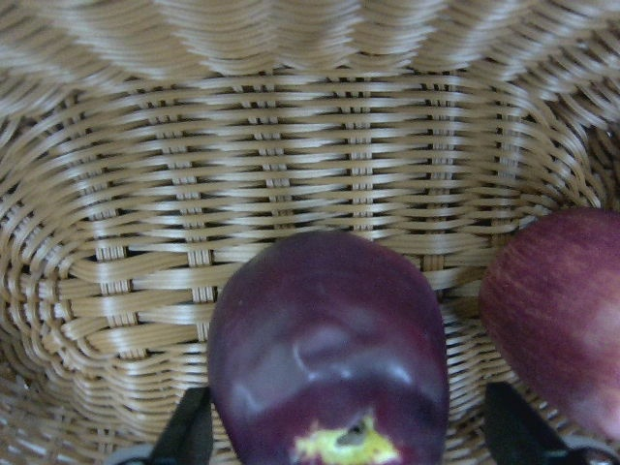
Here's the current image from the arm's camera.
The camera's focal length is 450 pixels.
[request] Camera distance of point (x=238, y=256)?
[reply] 176mm
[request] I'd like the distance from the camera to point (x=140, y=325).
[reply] 182mm
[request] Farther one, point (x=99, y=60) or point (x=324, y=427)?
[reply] point (x=99, y=60)
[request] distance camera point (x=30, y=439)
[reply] 185mm
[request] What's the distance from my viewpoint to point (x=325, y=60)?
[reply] 151mm
